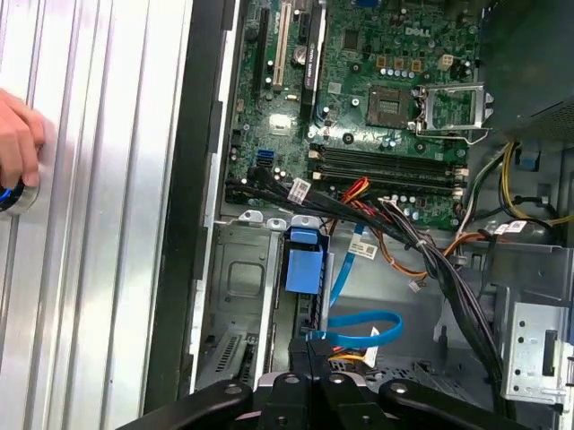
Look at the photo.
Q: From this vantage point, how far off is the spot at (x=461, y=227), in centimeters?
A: 35.4
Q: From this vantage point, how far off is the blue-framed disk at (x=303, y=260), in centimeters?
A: 22.5
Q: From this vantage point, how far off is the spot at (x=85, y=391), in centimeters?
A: 37.9
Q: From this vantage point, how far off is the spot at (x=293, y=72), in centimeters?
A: 36.7
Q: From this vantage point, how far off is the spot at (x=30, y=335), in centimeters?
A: 37.9
